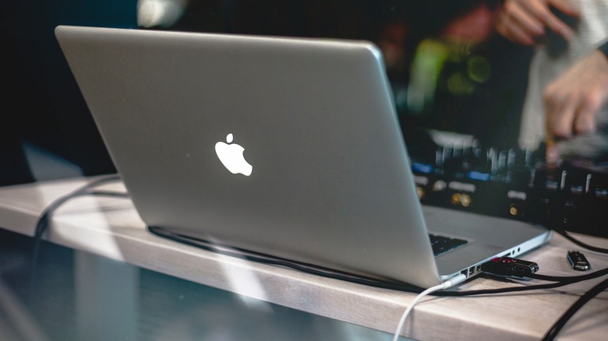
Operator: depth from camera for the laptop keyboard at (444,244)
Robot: In camera coordinates, the laptop keyboard at (444,244) has a depth of 893 mm.
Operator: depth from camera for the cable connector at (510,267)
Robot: In camera coordinates, the cable connector at (510,267) has a depth of 829 mm.
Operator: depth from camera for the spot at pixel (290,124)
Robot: In camera coordinates, the spot at pixel (290,124) has a depth of 762 mm.
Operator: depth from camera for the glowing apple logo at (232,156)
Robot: In camera coordinates, the glowing apple logo at (232,156) has a depth of 821 mm.
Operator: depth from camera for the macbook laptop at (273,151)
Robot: In camera coordinates, the macbook laptop at (273,151) has a depth of 787 mm.
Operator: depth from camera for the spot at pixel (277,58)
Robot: In camera coordinates, the spot at pixel (277,58) has a depth of 735 mm.
